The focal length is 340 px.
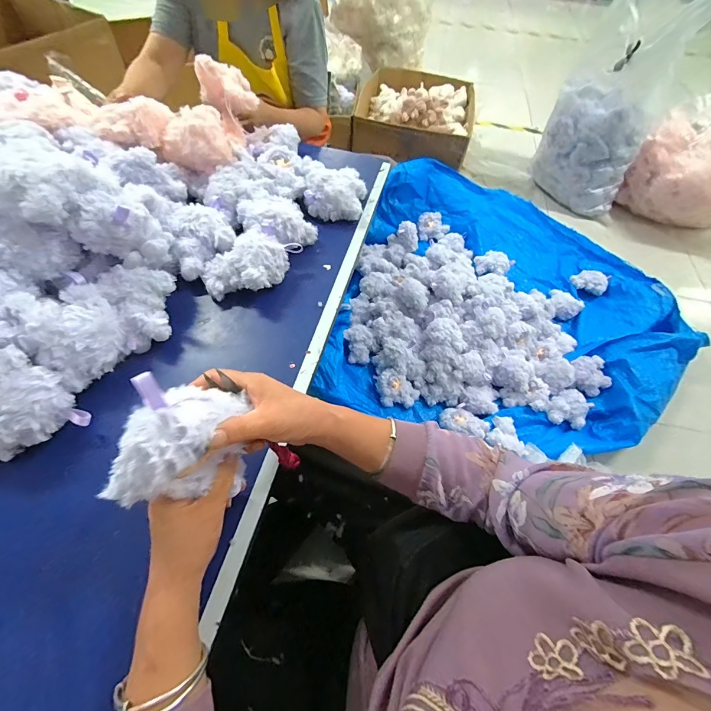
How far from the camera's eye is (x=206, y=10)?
784 millimetres

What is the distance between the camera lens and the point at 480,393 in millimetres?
1029

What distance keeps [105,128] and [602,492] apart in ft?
2.84

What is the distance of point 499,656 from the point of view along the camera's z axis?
0.23 metres

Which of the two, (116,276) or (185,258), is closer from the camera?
(116,276)

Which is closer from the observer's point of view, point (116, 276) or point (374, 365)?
point (116, 276)

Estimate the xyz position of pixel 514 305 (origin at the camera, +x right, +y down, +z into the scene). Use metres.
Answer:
(0.525, -0.167, 1.127)

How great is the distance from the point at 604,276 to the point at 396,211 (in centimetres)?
81.2

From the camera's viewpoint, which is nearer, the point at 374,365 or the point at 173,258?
the point at 173,258

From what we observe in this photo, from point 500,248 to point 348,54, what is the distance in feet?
3.51

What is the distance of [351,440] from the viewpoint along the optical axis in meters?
0.36

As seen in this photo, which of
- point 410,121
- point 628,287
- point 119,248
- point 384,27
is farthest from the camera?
point 384,27

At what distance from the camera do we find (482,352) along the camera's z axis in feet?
3.46

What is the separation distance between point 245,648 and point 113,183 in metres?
0.65

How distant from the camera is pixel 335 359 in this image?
101.7 centimetres

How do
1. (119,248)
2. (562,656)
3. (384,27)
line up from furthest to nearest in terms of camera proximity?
(384,27) > (119,248) > (562,656)

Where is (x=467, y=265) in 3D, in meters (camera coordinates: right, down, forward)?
(0.426, -0.341, 1.292)

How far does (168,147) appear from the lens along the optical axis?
0.61 m

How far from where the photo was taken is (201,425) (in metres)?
0.27

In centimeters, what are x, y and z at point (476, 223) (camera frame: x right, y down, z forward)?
(46.9, -51.3, 132.7)

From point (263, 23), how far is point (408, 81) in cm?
100.8

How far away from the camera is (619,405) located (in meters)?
1.02

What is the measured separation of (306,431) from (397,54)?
2044mm
